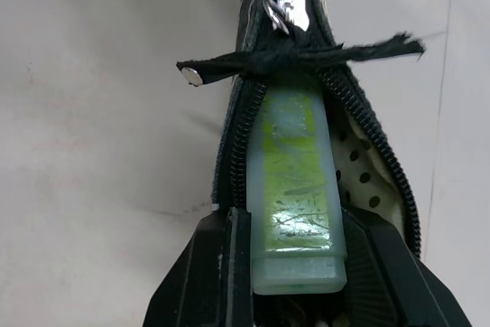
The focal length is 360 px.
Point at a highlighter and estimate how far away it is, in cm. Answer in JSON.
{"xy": [295, 190], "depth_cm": 8.9}
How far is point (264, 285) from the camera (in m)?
0.082
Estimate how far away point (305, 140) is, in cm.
9.5
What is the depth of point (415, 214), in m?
0.100
